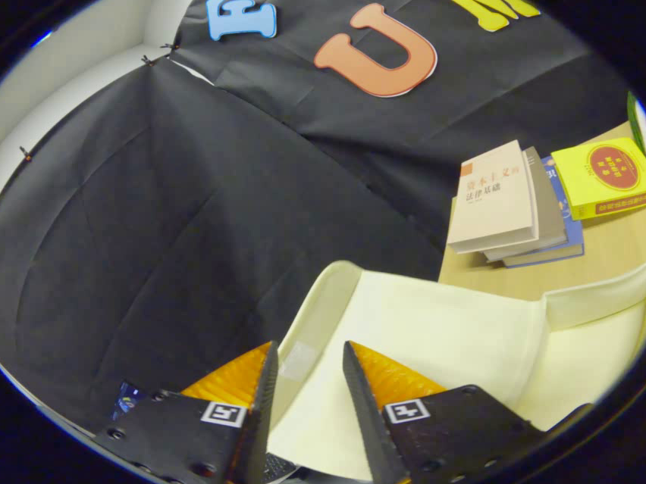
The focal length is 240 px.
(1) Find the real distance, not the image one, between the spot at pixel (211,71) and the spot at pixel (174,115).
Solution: Roughly 29 centimeters.
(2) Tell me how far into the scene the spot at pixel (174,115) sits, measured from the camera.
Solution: Depth: 64 centimeters.
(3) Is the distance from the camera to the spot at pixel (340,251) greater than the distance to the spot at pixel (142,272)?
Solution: Yes
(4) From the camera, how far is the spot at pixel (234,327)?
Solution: Close to 64 centimeters.
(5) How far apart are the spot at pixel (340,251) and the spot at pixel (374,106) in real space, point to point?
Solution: 55 centimeters
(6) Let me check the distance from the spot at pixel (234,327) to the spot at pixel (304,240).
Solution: Looks like 37 centimeters.
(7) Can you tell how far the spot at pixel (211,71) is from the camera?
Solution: It's about 67 centimeters away.
